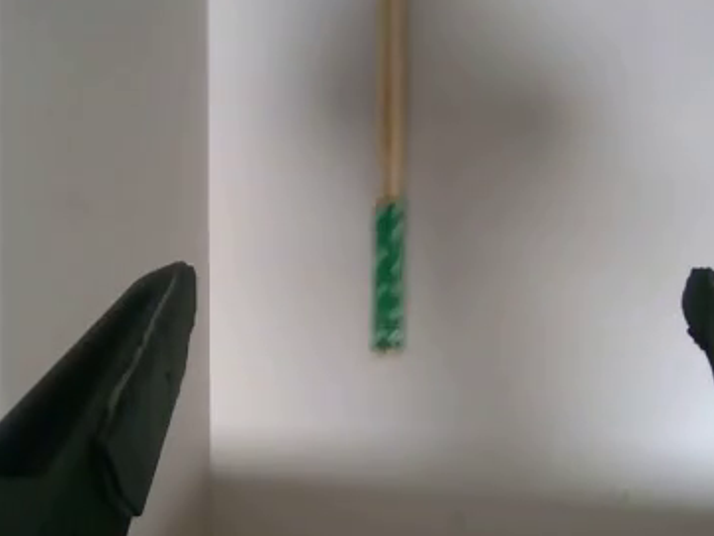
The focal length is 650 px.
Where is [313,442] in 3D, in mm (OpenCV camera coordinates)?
(-22, 90, 333)

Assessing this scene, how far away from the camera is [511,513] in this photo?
0.997 feet

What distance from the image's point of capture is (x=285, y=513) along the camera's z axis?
33.7 centimetres

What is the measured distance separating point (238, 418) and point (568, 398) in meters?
0.170

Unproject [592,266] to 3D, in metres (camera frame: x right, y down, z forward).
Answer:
(0.110, -0.001, 0.294)

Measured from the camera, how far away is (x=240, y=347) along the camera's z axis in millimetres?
345

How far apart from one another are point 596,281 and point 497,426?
3.28 inches

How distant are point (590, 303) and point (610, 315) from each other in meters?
0.010

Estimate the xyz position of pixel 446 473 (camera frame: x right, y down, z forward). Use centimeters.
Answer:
(4.4, 10.2, 31.3)

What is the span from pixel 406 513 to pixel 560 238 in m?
0.156

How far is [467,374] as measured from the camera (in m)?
0.311

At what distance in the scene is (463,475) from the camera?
310mm

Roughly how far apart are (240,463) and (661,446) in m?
0.211

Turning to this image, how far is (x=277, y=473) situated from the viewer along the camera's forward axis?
1.108 ft

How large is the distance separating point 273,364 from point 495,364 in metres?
0.115

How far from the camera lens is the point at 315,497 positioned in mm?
332

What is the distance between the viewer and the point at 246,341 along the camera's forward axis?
13.58 inches

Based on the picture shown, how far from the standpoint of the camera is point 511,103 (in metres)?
0.300
